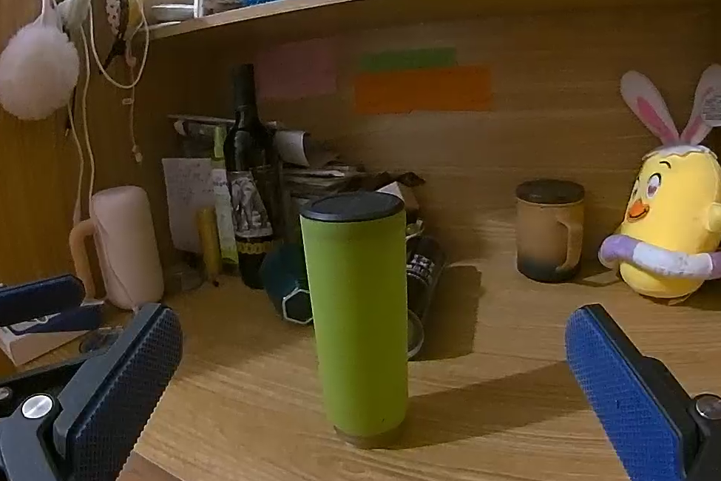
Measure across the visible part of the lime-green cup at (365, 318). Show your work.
True span: about 6.0 cm
Opposite edges: (314, 320), (407, 318)
Span in pixels = sqrt((407 - 314)^2 + (320 - 318)^2) = 93 px
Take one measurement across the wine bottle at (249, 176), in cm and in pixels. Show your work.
True span: about 6.9 cm
Opposite edges: (228, 179), (280, 172)
Span in pixels = sqrt((280 - 228)^2 + (179 - 172)^2) = 52 px
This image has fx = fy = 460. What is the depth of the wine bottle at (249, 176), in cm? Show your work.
Depth = focal length * true span / span in pixels = 460 * 6.9 / 52 = 61.0 cm
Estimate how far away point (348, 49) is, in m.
0.681
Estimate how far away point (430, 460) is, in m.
0.276
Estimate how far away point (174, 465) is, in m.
0.268
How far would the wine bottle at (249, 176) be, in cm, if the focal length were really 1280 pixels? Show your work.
Depth = focal length * true span / span in pixels = 1280 * 6.9 / 52 = 169.8 cm
